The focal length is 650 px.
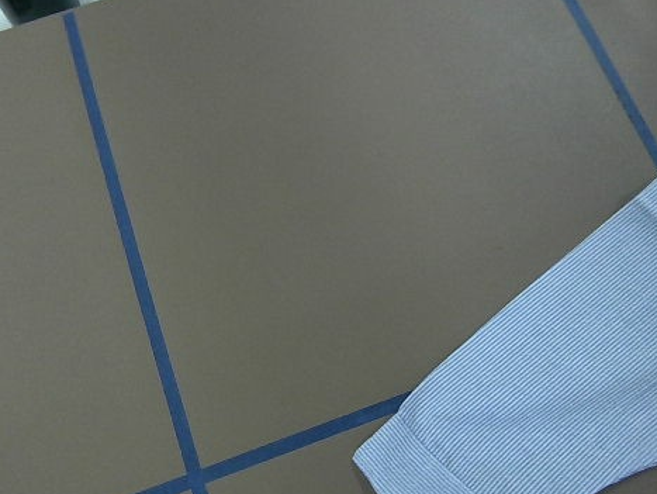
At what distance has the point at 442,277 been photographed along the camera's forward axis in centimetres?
47.8

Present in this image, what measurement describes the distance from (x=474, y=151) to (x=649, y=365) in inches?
7.88

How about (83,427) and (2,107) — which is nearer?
(83,427)

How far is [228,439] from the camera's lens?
0.441 meters

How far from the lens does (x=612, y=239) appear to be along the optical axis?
485mm

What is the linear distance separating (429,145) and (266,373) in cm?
21.6

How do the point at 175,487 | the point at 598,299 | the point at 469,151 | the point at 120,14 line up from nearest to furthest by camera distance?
the point at 175,487 → the point at 598,299 → the point at 469,151 → the point at 120,14

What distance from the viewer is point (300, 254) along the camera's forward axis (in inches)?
19.16

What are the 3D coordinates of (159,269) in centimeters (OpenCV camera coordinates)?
(-12.5, 1.7, 48.5)

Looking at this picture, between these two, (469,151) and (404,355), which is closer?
(404,355)

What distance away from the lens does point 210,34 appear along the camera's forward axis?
55.5 centimetres

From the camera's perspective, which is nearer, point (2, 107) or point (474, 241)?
point (474, 241)

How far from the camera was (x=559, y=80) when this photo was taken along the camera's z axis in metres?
0.532

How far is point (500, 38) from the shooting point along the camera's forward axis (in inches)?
21.56

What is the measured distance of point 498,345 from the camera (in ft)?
1.505

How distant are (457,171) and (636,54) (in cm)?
18.2

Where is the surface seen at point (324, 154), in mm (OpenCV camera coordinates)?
(-3, -72, 515)

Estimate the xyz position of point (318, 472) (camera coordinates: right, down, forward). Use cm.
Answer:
(-0.7, 15.2, 43.3)

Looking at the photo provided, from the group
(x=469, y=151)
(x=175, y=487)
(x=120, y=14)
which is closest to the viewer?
(x=175, y=487)

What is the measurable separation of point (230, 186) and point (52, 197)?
13.7 centimetres

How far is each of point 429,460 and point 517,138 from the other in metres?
0.255

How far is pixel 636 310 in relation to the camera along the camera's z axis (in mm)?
465

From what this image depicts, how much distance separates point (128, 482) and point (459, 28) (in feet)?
1.420
